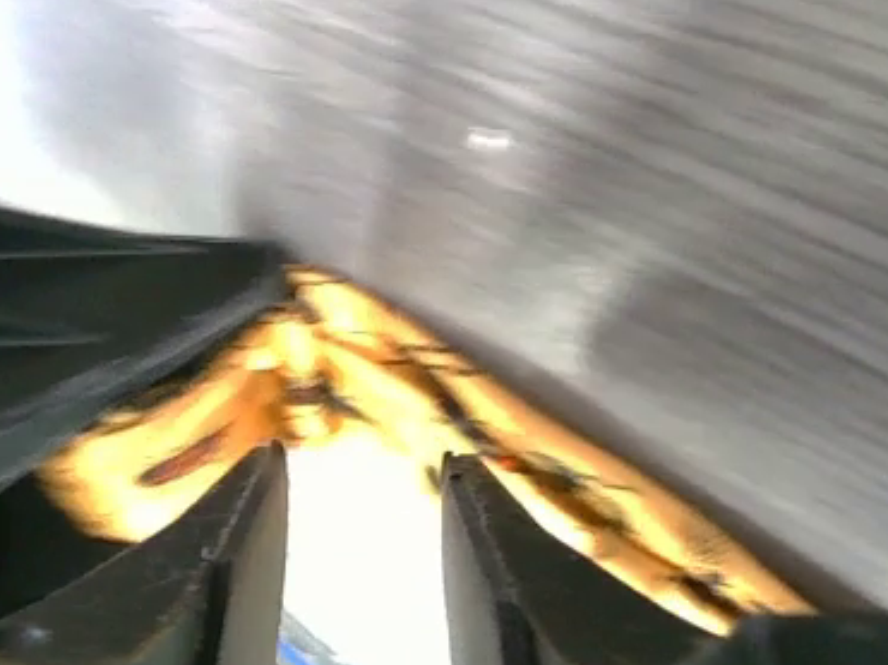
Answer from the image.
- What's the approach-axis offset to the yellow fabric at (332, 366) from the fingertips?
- 33 mm
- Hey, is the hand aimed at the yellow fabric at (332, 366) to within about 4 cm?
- yes
